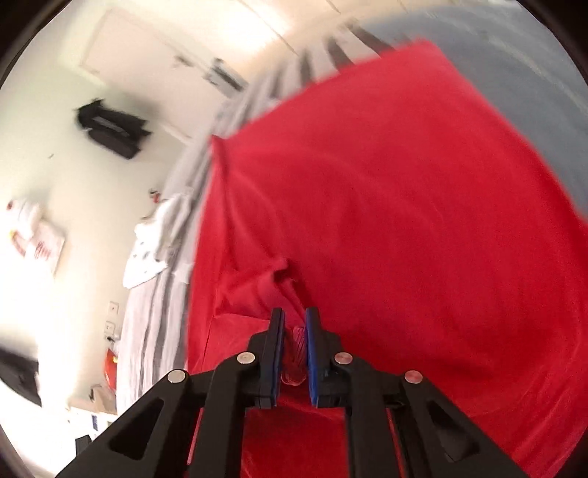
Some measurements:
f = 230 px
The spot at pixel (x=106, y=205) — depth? 1.529 metres
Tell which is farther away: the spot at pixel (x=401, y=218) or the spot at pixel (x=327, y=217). the spot at pixel (x=327, y=217)
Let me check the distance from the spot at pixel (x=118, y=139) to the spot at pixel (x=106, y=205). 0.636 metres
